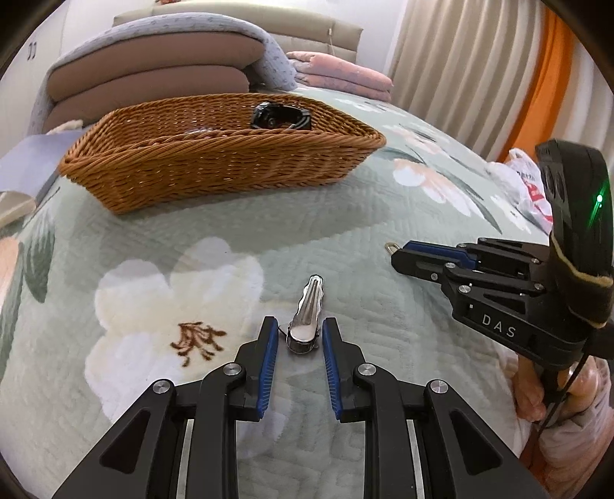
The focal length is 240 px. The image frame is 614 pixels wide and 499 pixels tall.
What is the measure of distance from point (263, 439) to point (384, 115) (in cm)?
97.4

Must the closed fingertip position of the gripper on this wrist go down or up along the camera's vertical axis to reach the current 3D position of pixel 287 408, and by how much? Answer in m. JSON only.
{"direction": "down", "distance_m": 0.033}

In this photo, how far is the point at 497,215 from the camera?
326 millimetres

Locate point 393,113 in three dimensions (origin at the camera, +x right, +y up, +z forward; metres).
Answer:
(0.419, 0.684, 0.876)

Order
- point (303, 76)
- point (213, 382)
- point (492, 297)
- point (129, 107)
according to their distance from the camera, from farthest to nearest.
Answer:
point (303, 76) → point (129, 107) → point (492, 297) → point (213, 382)

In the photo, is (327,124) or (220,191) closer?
(220,191)

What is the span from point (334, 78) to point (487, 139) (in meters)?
1.150

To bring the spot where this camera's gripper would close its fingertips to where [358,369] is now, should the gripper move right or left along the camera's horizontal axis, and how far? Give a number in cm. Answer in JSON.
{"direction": "right", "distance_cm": 2.1}

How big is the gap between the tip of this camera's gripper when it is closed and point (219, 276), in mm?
57

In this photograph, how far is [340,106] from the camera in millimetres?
651

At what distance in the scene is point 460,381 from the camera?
0.115 metres

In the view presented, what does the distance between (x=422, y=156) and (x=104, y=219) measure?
54.3 centimetres

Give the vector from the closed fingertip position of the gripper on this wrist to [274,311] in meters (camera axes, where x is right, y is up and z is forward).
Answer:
(-0.015, 0.007, 0.000)

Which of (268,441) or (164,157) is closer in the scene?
(268,441)

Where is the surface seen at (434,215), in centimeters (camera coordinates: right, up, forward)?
(15.5, 5.5, 24.3)

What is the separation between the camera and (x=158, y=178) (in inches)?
5.47

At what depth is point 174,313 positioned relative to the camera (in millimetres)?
115

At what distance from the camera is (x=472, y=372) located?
0.394 feet

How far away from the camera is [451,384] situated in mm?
113

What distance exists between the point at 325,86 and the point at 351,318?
1368 mm

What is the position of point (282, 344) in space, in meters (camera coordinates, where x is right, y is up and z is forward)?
(-0.010, -0.043, 0.118)

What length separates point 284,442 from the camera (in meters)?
0.084

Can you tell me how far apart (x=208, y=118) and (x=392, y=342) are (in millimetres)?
313

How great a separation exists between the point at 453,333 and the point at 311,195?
169mm

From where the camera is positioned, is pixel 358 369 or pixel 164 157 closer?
pixel 358 369

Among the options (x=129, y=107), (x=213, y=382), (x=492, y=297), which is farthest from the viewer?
(x=129, y=107)

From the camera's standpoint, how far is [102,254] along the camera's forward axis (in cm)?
12.6
